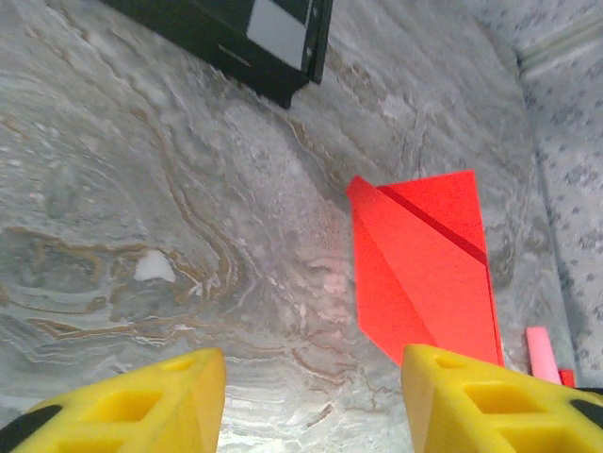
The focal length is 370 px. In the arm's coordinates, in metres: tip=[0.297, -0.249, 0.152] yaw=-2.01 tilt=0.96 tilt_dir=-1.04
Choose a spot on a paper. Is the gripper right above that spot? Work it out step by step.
Paper: at (425, 275)
Spot straight below the gripper: (149, 351)
Gap right in the picture ≈ 0.144 m
Gap up in the picture ≈ 0.047 m
Picture right, in the arm's axes = (cos(yaw), sin(yaw)) = (cos(-2.01), sin(-2.01)) = (-0.425, -0.905)
Picture up, in the arm's axes = (-sin(yaw), cos(yaw)) = (0.905, -0.425)
Move = gap right * picture right + gap up * picture up = 0.144 * (-0.425, -0.905) + 0.047 * (0.905, -0.425) = (-0.019, -0.150) m
New position = tip + move = (0.297, -0.249) + (-0.019, -0.150) = (0.278, -0.399) m
Length of the move = sqrt((-0.019)^2 + (-0.150)^2) = 0.151 m
Lined up (within 0.02 m)? 0.151 >= 0.02, so no
